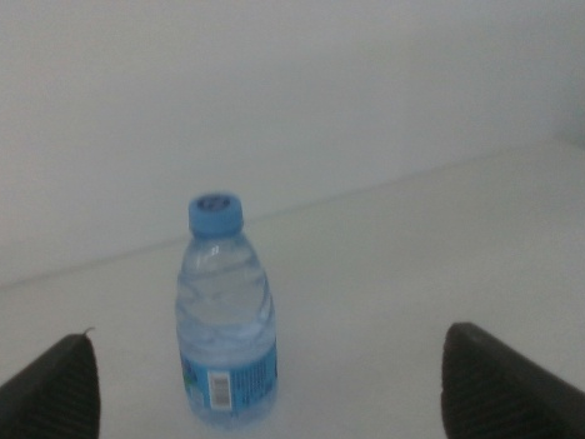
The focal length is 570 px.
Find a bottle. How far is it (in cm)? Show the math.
Location: (241, 364)
Edges: (176, 313), (272, 309)
Apparent span = √((272 − 176)² + (313 − 309)²) = 96 px
Actual span ≈ 6.4 cm
Depth = focal length × actual span ÷ apparent span = 570 × 6.4 ÷ 96 = 38.0 cm
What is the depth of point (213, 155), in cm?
60.3
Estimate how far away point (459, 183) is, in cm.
70.6
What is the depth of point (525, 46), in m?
0.738
